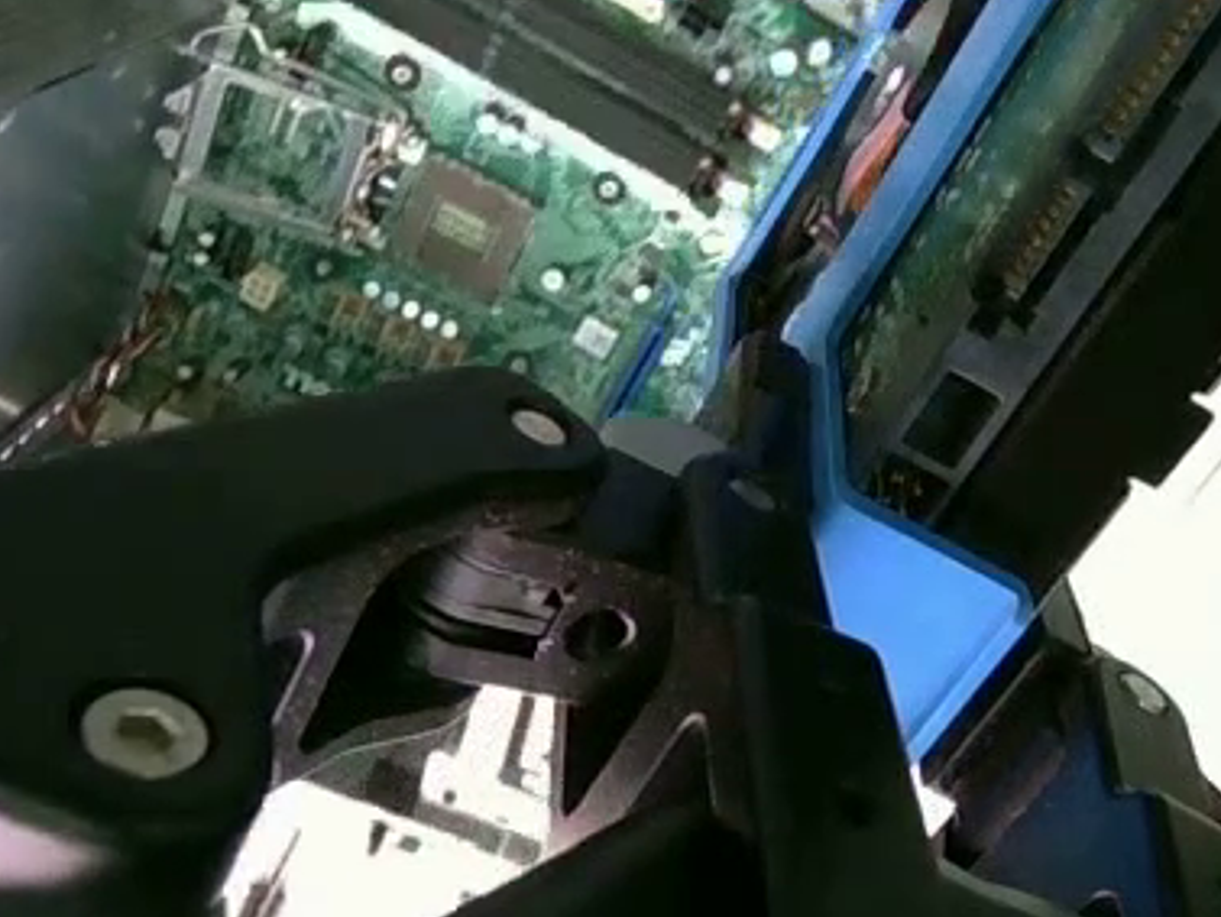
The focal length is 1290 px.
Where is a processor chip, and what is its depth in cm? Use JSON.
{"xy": [464, 225], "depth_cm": 43.8}
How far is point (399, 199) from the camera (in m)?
0.43
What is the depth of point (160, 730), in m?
0.07
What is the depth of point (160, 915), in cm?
6.7
